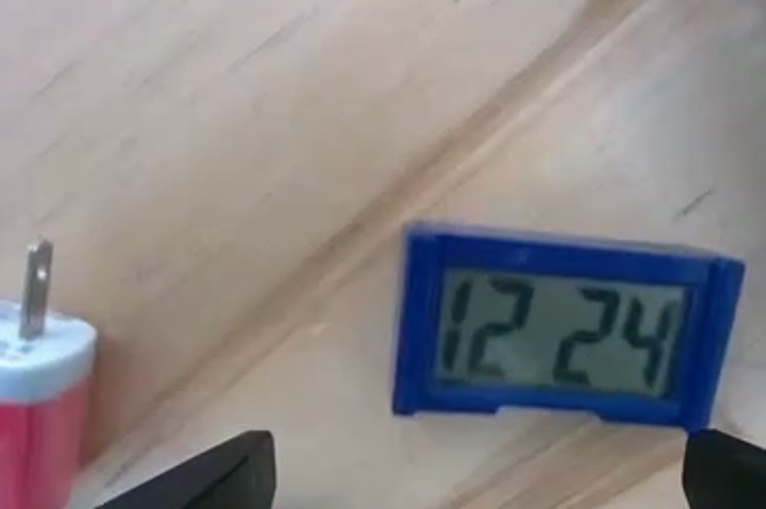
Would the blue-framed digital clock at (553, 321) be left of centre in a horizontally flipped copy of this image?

yes

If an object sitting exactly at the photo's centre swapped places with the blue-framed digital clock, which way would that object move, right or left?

right

